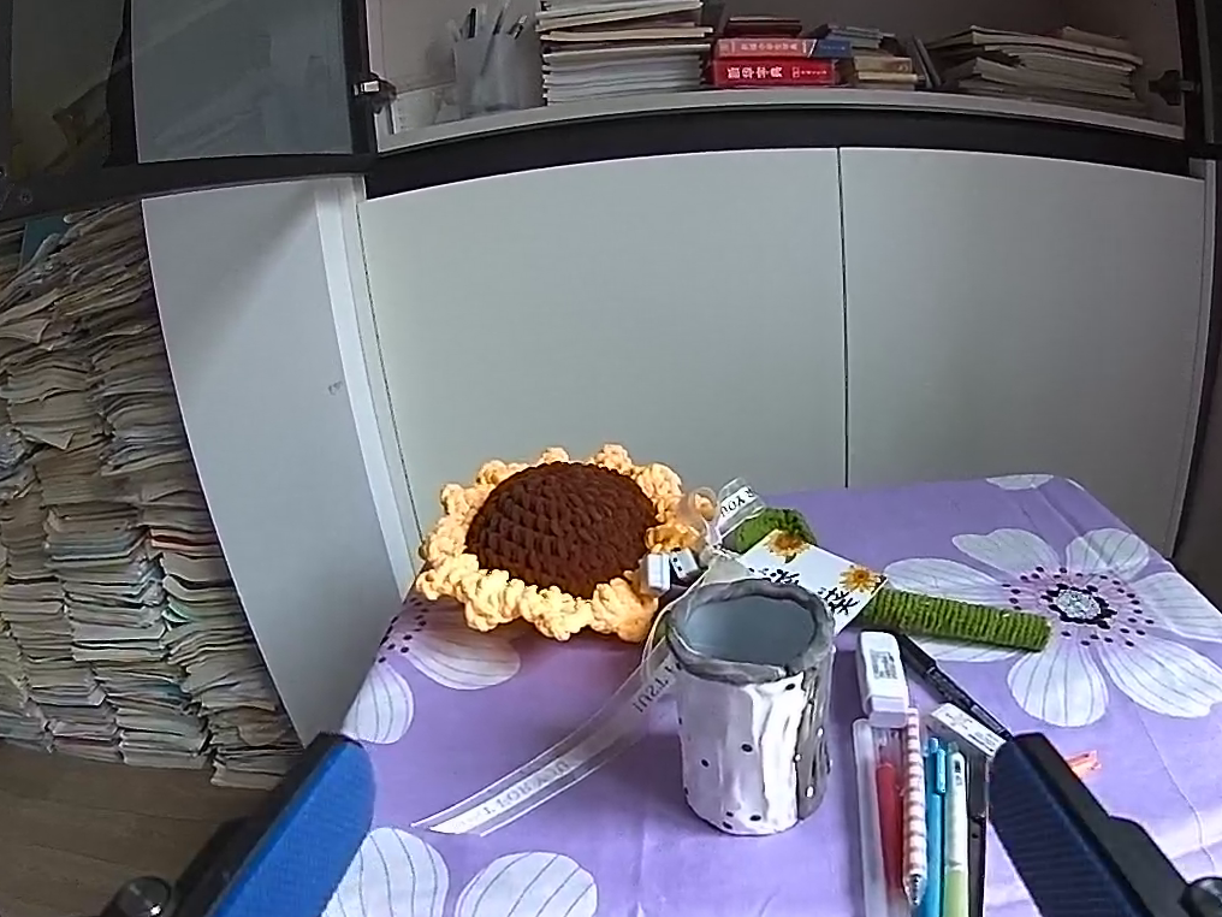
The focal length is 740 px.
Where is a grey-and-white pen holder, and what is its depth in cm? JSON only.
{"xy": [743, 744], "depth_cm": 29.3}
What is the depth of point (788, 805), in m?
0.312
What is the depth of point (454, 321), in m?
0.754
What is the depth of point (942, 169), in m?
0.714
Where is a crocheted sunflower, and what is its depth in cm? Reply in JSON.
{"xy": [543, 543], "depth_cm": 46.2}
